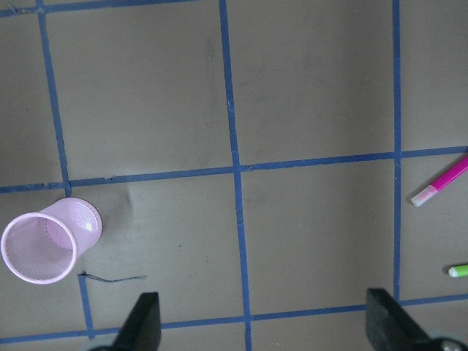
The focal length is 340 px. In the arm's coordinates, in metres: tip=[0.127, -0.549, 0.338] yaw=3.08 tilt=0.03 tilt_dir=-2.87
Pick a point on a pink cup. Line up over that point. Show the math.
Pink cup: at (44, 241)
Spot straight below the gripper: (237, 191)
Offset right in the image ≈ -0.278 m
Offset up in the image ≈ -0.064 m
Image right, in the arm's axes = (cos(yaw), sin(yaw)) = (cos(3.08), sin(3.08)) = (-0.998, 0.062)
Image up, in the arm's axes = (-sin(yaw), cos(yaw)) = (-0.062, -0.998)
Move = offset right · image right + offset up · image up = -0.278 · (-0.998, 0.062) + (-0.064) · (-0.062, -0.998) = (0.281, 0.047) m
Goal = tip + move = (0.127, -0.549) + (0.281, 0.047) = (0.408, -0.502) m
Distance to move = √(0.281² + 0.047²) = 0.285 m
Lined up already (within 0.02 m)? 0.285 ≥ 0.02, so no
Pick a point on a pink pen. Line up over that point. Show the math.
Pink pen: at (442, 183)
Spot straight below the gripper: (237, 191)
Offset right in the image ≈ 0.302 m
Offset up in the image ≈ 0.007 m
Image right, in the arm's axes = (cos(yaw), sin(yaw)) = (cos(3.08), sin(3.08)) = (-0.998, 0.062)
Image up, in the arm's axes = (-sin(yaw), cos(yaw)) = (-0.062, -0.998)
Move = offset right · image right + offset up · image up = 0.302 · (-0.998, 0.062) + 0.007 · (-0.062, -0.998) = (-0.302, 0.012) m
Goal = tip + move = (0.127, -0.549) + (-0.302, 0.012) = (-0.175, -0.537) m
Distance to move = √((-0.302)² + 0.012²) = 0.302 m
Lined up already (within 0.02 m)? 0.302 ≥ 0.02, so no
